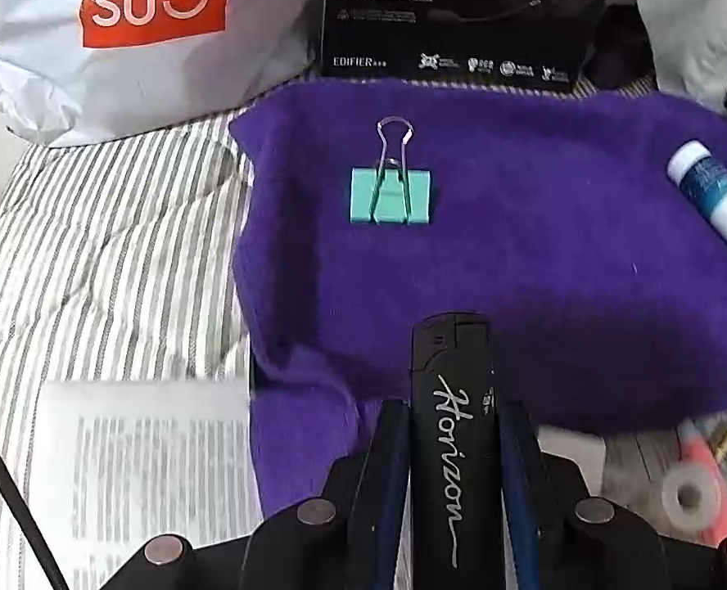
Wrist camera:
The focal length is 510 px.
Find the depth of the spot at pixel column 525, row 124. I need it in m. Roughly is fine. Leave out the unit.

0.30

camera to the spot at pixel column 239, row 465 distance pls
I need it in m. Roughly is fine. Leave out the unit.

0.19

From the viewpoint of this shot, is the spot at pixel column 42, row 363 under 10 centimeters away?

no

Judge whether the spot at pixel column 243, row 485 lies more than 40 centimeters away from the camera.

no

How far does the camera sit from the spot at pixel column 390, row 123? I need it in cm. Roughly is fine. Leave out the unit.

29

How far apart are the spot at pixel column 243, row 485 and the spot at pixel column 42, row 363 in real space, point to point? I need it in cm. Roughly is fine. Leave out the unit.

12

